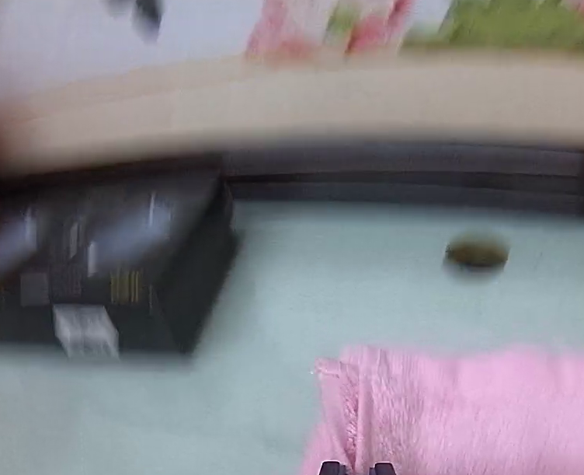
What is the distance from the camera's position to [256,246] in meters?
0.357

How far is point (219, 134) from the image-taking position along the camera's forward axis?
1.213 feet

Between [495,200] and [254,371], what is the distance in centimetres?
16.6

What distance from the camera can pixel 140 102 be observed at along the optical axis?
381 mm

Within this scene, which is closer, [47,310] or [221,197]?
[47,310]

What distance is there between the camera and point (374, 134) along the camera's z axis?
33.5 cm

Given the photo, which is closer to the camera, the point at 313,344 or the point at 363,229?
the point at 313,344

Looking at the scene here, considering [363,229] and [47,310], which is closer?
[47,310]

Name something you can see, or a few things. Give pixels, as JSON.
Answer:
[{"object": "towel", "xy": [547, 434]}]

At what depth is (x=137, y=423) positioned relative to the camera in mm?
264

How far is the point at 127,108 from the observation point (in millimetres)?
387

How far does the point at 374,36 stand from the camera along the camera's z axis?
0.311m

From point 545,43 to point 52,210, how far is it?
31.2cm

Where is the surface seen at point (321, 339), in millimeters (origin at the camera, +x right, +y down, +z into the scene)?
(14, 50, 282)

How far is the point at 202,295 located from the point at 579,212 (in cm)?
21.6

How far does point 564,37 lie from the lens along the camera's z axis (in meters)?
0.271

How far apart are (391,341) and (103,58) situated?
272mm

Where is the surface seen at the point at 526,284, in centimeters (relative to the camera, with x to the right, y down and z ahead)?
(11.9, 2.2, 27.9)
